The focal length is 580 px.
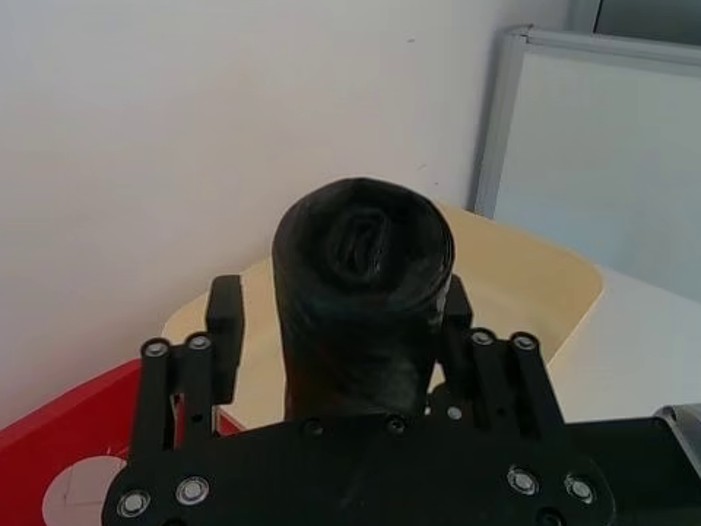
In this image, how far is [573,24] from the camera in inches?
37.72

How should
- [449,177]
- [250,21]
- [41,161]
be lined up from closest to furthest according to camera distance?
[41,161], [250,21], [449,177]

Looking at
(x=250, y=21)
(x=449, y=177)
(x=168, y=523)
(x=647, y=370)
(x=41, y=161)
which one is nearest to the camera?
(x=168, y=523)

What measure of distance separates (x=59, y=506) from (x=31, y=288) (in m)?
0.163

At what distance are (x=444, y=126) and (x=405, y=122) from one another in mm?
96

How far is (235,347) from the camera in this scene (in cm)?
15.3

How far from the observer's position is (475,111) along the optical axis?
0.810m

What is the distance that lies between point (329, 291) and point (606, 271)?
636 millimetres

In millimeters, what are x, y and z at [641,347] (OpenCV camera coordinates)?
(281, 81, 564)

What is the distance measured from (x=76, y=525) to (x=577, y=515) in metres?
0.279

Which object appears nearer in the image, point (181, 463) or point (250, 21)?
point (181, 463)

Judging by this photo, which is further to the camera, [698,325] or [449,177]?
[449,177]

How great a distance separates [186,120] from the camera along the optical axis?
17.57 inches

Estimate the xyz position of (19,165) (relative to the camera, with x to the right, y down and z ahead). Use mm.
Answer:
(-213, -62, 361)

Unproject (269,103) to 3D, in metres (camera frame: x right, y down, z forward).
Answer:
(-0.072, -0.142, 0.507)

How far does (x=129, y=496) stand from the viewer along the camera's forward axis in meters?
0.101

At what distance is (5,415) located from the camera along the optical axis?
419 millimetres

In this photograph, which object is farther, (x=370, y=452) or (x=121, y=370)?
(x=121, y=370)

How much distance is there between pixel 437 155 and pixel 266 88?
0.337m

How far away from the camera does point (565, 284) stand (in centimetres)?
56.8

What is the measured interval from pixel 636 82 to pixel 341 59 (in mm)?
375

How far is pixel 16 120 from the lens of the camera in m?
0.349

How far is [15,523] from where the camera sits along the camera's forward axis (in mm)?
374
